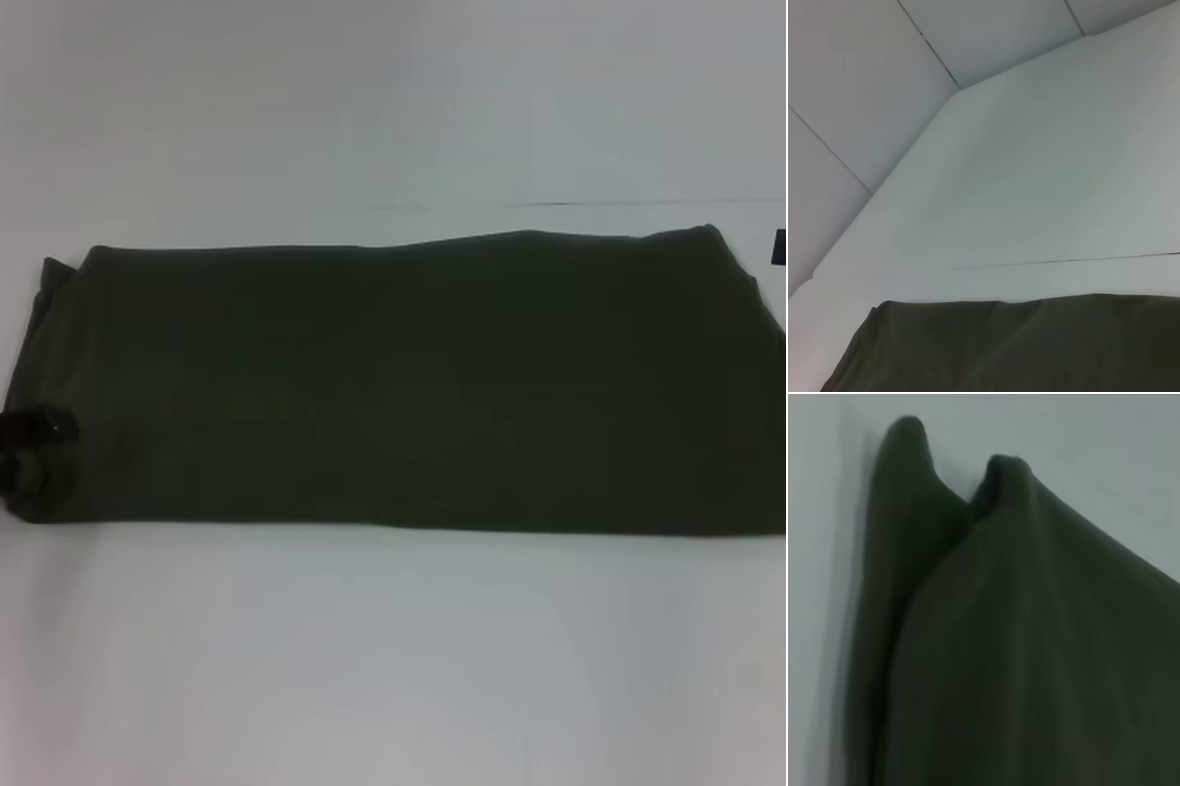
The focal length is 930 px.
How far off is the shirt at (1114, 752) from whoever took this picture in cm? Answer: 30.7 cm
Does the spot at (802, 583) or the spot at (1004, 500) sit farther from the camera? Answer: The spot at (1004, 500)
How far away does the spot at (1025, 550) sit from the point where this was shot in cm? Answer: 30.8 cm
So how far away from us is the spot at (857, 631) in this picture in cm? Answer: 25.4 cm
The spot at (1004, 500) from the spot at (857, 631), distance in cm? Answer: 8.0 cm
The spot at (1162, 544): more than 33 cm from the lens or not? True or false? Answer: True
